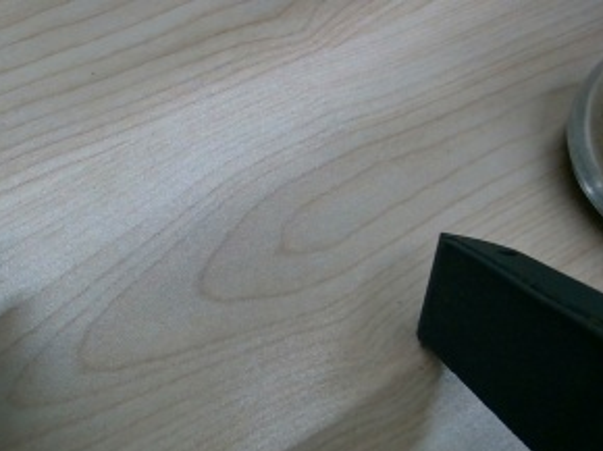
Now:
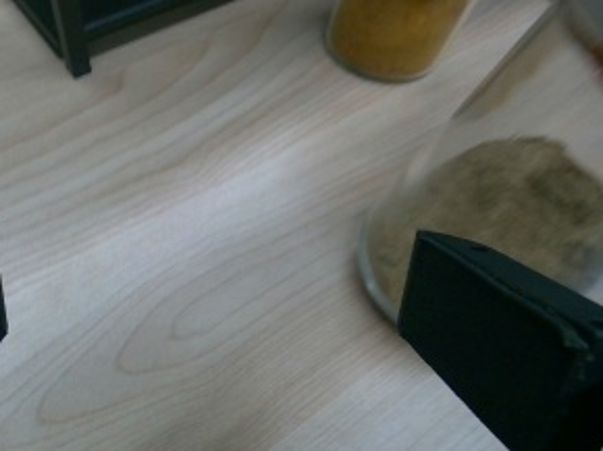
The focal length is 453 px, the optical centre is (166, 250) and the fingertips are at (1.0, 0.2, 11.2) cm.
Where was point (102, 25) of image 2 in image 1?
out of view
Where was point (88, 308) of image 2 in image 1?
[153, 205]
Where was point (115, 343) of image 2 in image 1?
[195, 257]
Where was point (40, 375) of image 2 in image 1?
[81, 298]
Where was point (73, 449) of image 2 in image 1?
[135, 412]
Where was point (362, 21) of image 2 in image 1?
out of view
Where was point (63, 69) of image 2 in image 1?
out of view
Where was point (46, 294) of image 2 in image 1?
[90, 182]
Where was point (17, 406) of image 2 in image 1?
[47, 343]
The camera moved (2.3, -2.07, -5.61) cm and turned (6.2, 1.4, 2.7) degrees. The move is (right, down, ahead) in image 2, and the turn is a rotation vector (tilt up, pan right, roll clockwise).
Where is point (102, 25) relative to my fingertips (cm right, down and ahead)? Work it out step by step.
Match in image 1: out of view, so can't triangulate
Estimated depth: about 24.0 cm
Right of the camera = (x - centre x) * depth / focal length = (102 - 166) * 24.0 / 453 = -3.4 cm
Down from the camera = (y - centre y) * depth / focal length = (25 - 250) * 24.0 / 453 = -11.9 cm
From the fingertips = (right, down, depth) - fingertips = (-3.4, -11.9, 24.0) - (1.0, 0.2, 11.2) = (-4.4, -12.1, 12.8) cm
Between the fingers? no
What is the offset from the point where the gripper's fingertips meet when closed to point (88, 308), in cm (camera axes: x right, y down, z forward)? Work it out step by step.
Match in image 1: (153, 205)
Lens distortion: small
Without the rotation = (153, 205) rotated by (-6.2, -1.4, -2.7) degrees = (141, 255)
Disparity in x = 141 - 88 = 53 px
Pixels from centre = 141 - 166 = -25 px
Depth = (focal length * move right - pixels from centre * move ahead) / disparity = (453 * 2.3 - (-25) * (-5.61)) / 53 = (1041.9 - 140.25) / 53 = 901.65 / 53 = 17.0 cm
Right of the camera = (x - centre x) * depth / focal length = (88 - 166) * 17.0 / 453 = -2.9 cm
Down from the camera = (y - centre y) * depth / focal length = (308 - 250) * 17.0 / 453 = 2.2 cm
From the fingertips = (right, down, depth) - fingertips = (-2.9, 2.2, 17.0) - (1.0, 0.2, 11.2) = (-3.9, 2.0, 5.8) cm
Between the fingers? no
